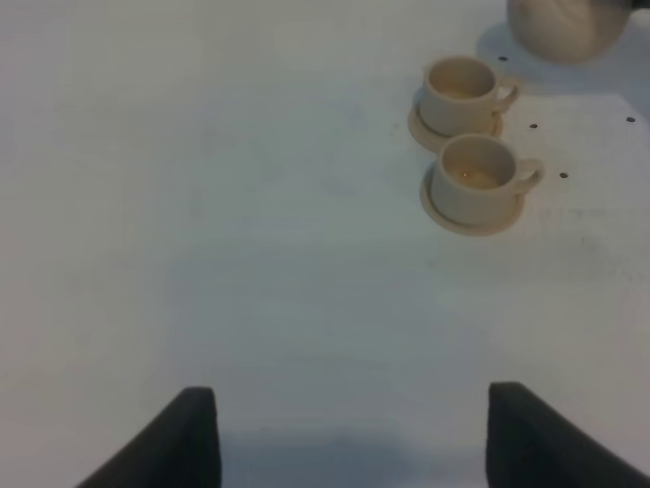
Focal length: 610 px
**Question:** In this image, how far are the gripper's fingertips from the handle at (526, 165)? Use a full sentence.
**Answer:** Measured from the fingertips, the handle at (526, 165) is 32.1 cm away.

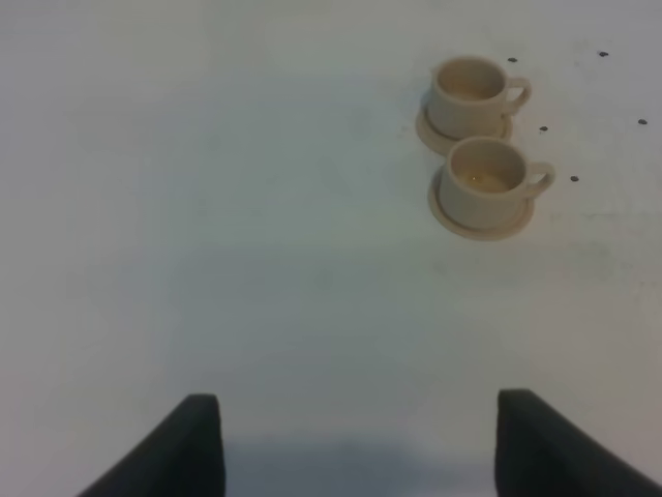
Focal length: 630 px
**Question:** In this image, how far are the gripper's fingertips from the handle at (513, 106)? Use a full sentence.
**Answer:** Measured from the fingertips, the handle at (513, 106) is 37.9 cm away.

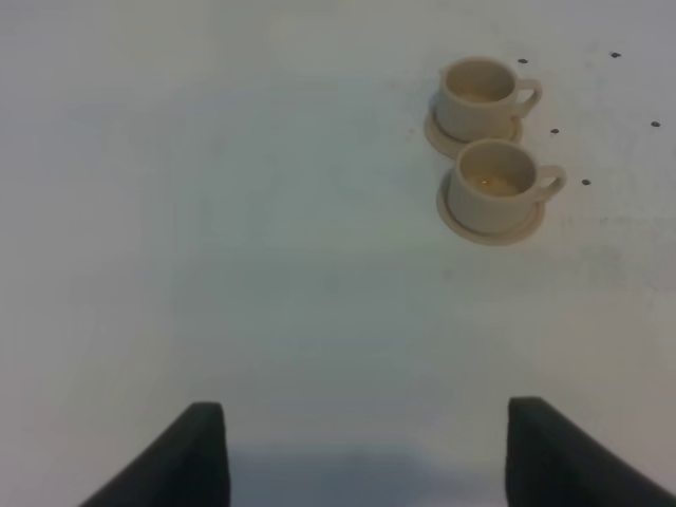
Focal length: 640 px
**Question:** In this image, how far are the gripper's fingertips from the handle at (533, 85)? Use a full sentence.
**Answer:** Measured from the fingertips, the handle at (533, 85) is 38.5 cm away.

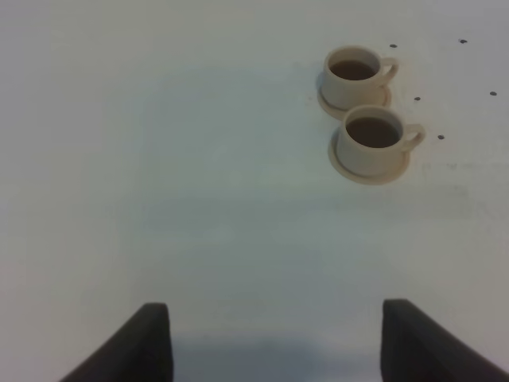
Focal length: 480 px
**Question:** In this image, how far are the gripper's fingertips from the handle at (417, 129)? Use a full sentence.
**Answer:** Measured from the fingertips, the handle at (417, 129) is 32.5 cm away.

